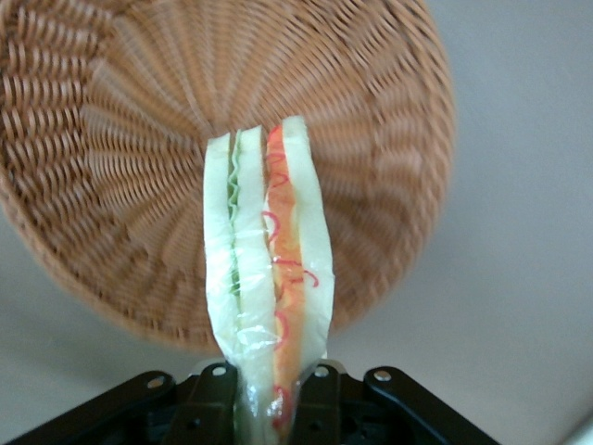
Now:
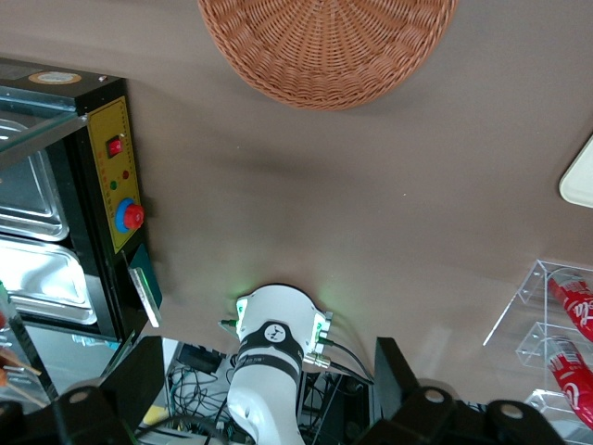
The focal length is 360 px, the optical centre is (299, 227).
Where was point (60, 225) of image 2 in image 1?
out of view
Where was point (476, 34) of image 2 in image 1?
[433, 282]
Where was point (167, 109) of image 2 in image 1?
out of view
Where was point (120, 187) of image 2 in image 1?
out of view
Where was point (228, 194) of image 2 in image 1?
[19, 401]
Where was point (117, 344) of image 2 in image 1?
out of view
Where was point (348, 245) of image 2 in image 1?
out of view
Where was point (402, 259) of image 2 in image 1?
out of view
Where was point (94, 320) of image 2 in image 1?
out of view
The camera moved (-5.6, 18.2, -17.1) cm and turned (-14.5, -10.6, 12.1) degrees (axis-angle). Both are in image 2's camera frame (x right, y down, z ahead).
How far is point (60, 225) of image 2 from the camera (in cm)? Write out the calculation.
Match in image 1: out of view, so can't triangulate
Depth ≈ 56.5 cm
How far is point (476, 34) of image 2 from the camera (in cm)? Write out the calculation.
Match in image 1: (433, 282)
Lens distortion: small
With the camera's turn undone = (433, 282) rotated by (14.5, 10.6, -12.1) degrees = (516, 152)
Shift in y = 152 - 34 = 118 px
Pixels from centre = 152 - 227 = -75 px
Depth = (focal length × move down - pixels from centre × move ahead) / shift = (360 × 18.2 - (-75) × (-17.1)) / 118 = (6552 - 1282.5) / 118 = 5269.5 / 118 = 44.7 cm
